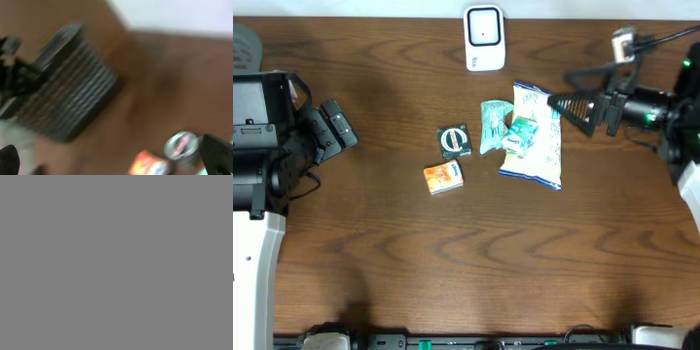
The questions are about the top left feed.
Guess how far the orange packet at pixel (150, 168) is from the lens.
387 millimeters

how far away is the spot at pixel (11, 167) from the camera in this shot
85 millimeters

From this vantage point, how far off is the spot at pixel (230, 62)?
473 millimeters

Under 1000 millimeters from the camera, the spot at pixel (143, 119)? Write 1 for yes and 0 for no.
1

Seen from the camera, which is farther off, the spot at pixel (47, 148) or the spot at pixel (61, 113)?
the spot at pixel (47, 148)

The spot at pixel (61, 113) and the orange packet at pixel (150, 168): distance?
353 millimeters

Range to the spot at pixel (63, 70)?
562 millimeters

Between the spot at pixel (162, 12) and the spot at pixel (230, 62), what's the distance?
314 millimeters

